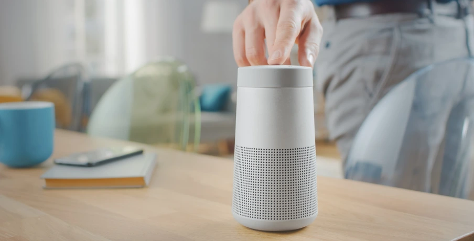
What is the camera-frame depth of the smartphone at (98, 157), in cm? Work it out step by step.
Edge pixels: (57, 164), (143, 149)
Actual span across the view ~ 13.5 cm
Span in the image = sqrt((143 - 57)**2 + (164 - 149)**2) = 87 px
Focal length ~ 450 px
Depth = focal length * actual span / span in the image = 450 * 13.5 / 87 = 69.8 cm
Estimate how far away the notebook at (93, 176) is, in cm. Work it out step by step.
Edge pixels: (41, 177), (156, 162)
Actual span across the view ~ 15.6 cm
Span in the image = sqrt((156 - 41)**2 + (177 - 162)**2) = 116 px
Depth = focal length * actual span / span in the image = 450 * 15.6 / 116 = 60.5 cm
